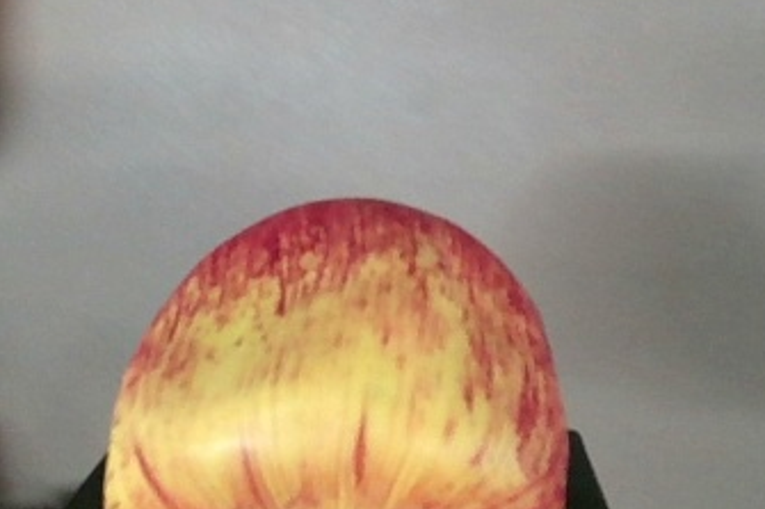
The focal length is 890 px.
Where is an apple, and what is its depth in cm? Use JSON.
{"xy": [339, 443], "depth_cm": 10.4}
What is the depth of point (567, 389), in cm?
28.9
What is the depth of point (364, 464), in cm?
10.4
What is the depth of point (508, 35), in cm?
28.3
